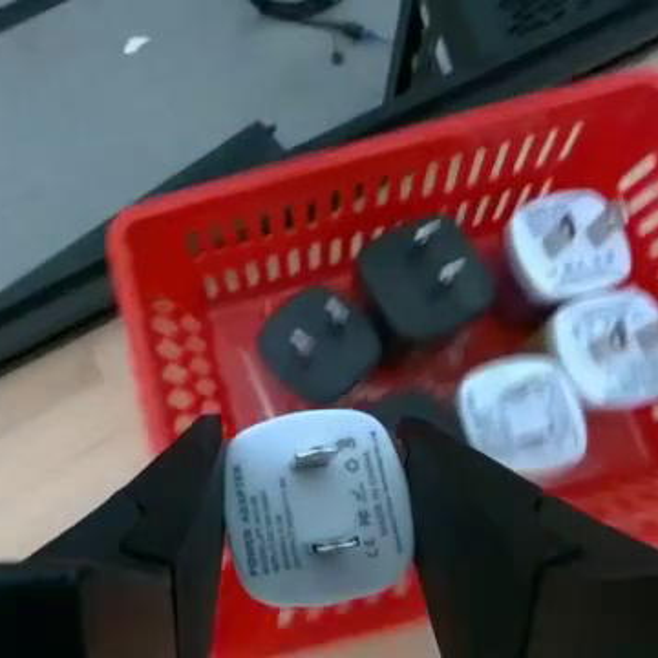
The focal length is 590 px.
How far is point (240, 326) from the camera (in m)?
0.200
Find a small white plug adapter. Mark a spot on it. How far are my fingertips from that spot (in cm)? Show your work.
Where the fingertips would meet: at (310, 438), depth ≈ 11.0 cm
Small white plug adapter: at (320, 509), depth ≈ 9.4 cm
Ahead = object depth - fingertip depth = 9.4 - 11.0 = -1.6 cm
Right of the fingertips ≈ 0.0 cm
Down from the fingertips ≈ 0.8 cm
Distance = √(ahead² + right² + down²) = √((-1.6)² + 0.0² + 0.8²) = 1.8 cm
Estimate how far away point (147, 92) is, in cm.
123.7
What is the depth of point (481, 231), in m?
0.194
